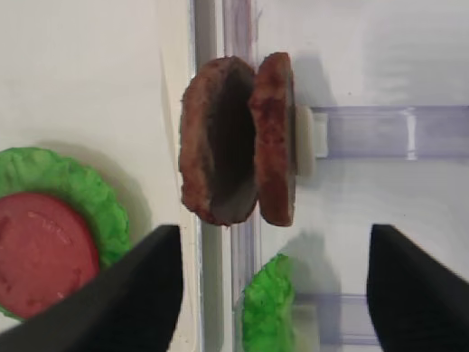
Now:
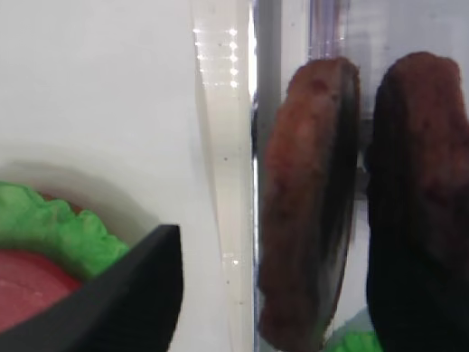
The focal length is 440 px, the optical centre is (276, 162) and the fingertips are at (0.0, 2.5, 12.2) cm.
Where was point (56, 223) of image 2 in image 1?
[68, 173]
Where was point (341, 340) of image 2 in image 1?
[264, 267]
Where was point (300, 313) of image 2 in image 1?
[199, 181]
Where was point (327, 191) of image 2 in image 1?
[214, 117]
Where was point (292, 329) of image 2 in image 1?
[196, 192]
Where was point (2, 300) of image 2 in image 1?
[29, 227]
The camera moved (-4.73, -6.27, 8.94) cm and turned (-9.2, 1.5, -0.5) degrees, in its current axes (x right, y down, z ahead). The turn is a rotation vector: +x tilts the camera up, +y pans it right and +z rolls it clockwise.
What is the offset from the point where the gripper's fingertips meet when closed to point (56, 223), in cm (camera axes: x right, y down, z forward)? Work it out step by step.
In image 1: (68, 173)
Lens distortion: small
Corrected for the turn = (68, 173) rotated by (9.2, -1.5, 0.5) degrees = (52, 100)
Disparity in y = 100 − 223 = -123 px
Pixels from centre = 100 − 162 = -62 px
Depth = (focal length × move down − pixels from centre × move ahead) ÷ disparity = (440 × (-6.27) − (-62) × 8.94) ÷ (-123) = (-2758.8 − (-554.28)) ÷ (-123) = -2204.52 ÷ (-123) = 17.9 cm
Right of the camera = (x − centre x) × depth ÷ focal length = (56 − 276) × 17.9 ÷ 440 = -8.9 cm
Down from the camera = (y − centre y) × depth ÷ focal length = (223 − 162) × 17.9 ÷ 440 = 2.5 cm
Offset = (right, down, depth) − fingertips = (-8.9, 2.5, 17.9) − (0.0, 2.5, 12.2) = (-8.9, 0.0, 5.7) cm
Between the fingers? no
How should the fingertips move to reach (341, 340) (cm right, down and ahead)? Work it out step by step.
In image 1: (264, 267)
Lens distortion: small
Corrected for the turn = (264, 267) rotated by (9.2, -1.5, 0.5) degrees = (252, 194)
Disparity in y = 194 − 340 = -146 px
Pixels from centre = 194 − 162 = 32 px
Depth = (focal length × move down − pixels from centre × move ahead) ÷ disparity = (440 × (-6.27) − 32 × 8.94) ÷ (-146) = (-2758.8 − 286.08) ÷ (-146) = -3044.88 ÷ (-146) = 20.9 cm
Right of the camera = (x − centre x) × depth ÷ focal length = (341 − 276) × 20.9 ÷ 440 = 3.1 cm
Down from the camera = (y − centre y) × depth ÷ focal length = (340 − 162) × 20.9 ÷ 440 = 8.5 cm
Offset = (right, down, depth) − fingertips = (3.1, 8.5, 20.9) − (0.0, 2.5, 12.2) = (3.1, 6.0, 8.7) cm
Between the fingers? no
